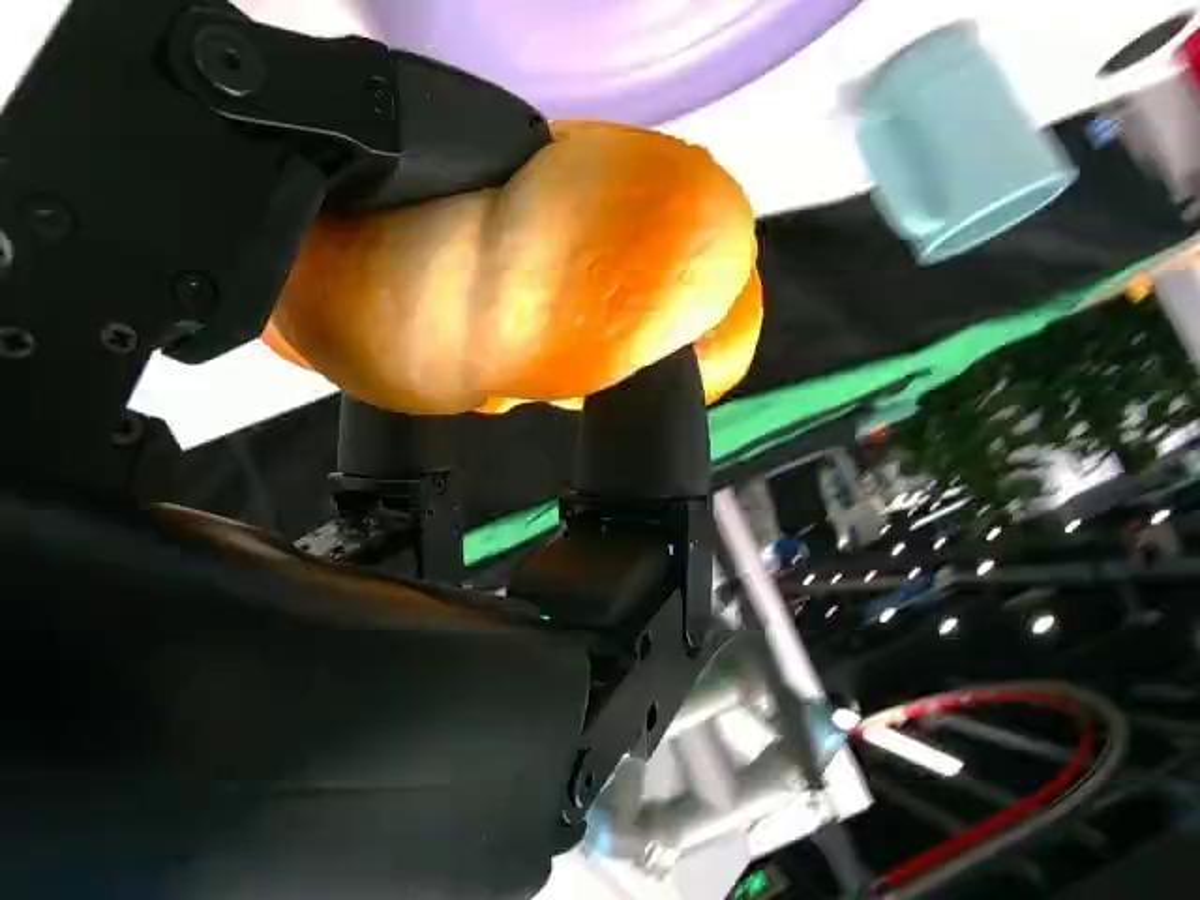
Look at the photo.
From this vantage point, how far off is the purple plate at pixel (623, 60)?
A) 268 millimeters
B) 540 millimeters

A

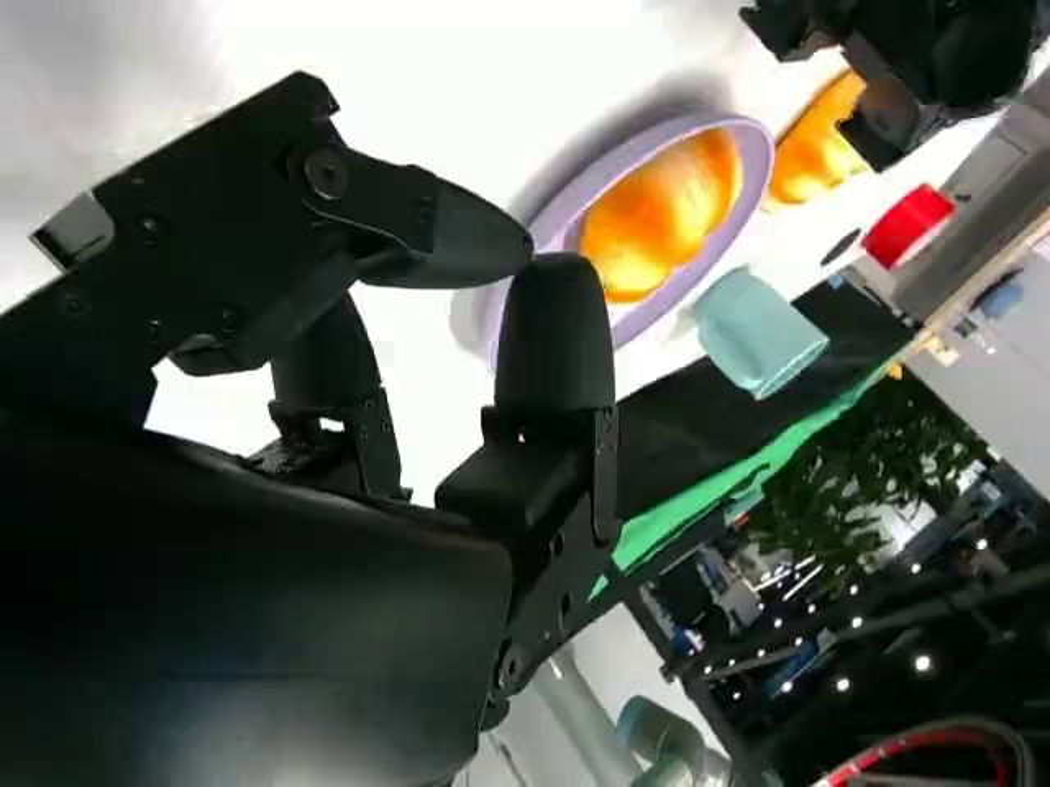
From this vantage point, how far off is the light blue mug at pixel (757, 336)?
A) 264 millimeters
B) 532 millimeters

B

